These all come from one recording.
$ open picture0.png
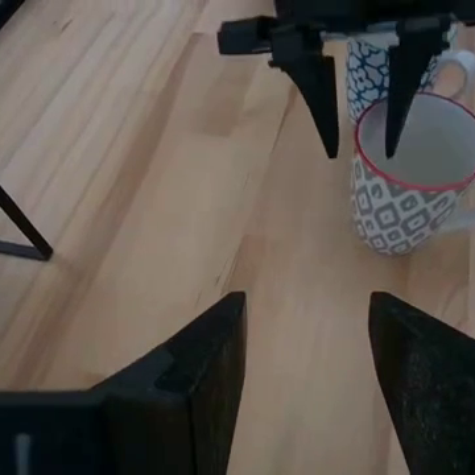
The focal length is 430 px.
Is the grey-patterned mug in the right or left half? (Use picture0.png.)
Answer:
right
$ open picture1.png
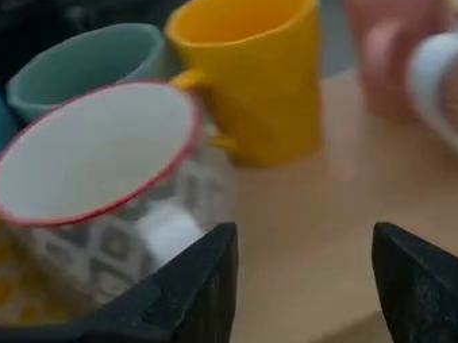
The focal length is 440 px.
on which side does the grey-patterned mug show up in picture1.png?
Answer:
left
